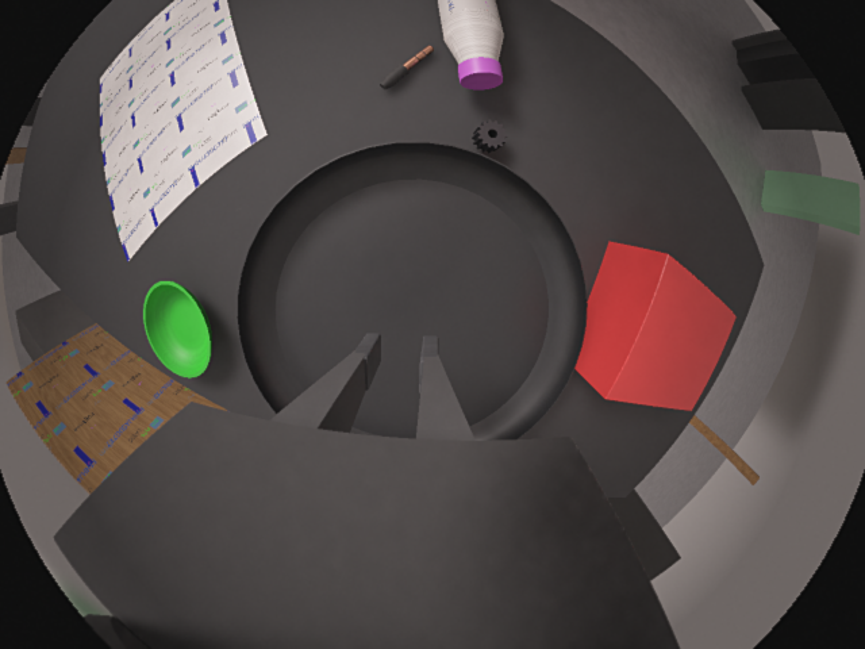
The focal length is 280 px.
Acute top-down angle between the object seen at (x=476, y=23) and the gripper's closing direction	82 deg
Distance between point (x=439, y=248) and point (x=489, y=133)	95 mm
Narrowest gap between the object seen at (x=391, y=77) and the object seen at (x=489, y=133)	68 mm
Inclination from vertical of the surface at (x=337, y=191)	58 deg
